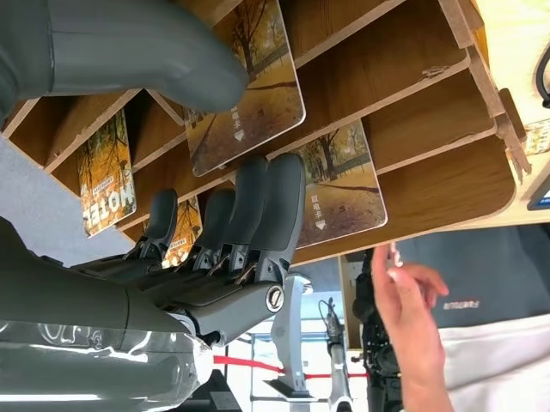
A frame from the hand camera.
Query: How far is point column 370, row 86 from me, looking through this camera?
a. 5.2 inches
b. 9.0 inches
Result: a.
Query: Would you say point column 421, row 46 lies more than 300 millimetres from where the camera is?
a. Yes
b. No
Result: b.
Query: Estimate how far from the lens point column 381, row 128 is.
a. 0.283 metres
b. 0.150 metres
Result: b.
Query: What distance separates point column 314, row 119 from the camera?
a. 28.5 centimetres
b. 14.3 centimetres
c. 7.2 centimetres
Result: b.
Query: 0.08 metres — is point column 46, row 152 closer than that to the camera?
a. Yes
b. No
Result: b.
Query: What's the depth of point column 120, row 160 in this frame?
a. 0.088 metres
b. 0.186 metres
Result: b.
